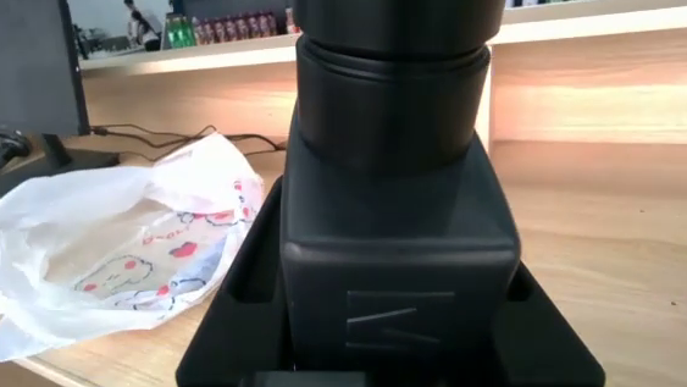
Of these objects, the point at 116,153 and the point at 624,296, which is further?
the point at 116,153

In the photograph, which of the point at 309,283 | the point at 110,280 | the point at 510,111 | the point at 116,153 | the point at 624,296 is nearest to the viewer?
the point at 309,283

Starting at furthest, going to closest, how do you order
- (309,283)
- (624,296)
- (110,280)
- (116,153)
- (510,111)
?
(116,153) > (510,111) > (110,280) > (624,296) > (309,283)

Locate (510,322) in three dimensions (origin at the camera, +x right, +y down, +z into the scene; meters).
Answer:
(0.032, 0.025, 0.076)

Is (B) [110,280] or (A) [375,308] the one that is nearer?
(A) [375,308]

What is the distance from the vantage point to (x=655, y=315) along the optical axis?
31.5 cm

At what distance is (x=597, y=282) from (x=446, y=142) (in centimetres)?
36.1

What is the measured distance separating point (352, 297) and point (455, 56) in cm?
4.1

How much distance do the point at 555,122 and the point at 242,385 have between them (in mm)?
598

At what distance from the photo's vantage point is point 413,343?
71 mm

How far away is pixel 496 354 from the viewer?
0.070 m

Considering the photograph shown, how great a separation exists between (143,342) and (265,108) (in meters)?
0.489

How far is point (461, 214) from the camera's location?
2.53 inches

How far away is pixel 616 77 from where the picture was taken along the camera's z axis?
503mm

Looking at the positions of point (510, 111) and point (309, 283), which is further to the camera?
point (510, 111)

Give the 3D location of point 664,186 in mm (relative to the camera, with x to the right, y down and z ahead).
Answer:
(353, -8, 437)

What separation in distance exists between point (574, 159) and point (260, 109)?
527mm

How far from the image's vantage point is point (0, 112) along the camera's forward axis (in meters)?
0.678

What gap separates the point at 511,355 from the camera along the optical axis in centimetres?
7.0

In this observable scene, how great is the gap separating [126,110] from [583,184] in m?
0.926

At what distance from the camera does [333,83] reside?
0.207 ft

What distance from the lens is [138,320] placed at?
13.67 inches

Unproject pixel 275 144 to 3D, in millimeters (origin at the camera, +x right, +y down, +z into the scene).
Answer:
(-130, -92, 746)
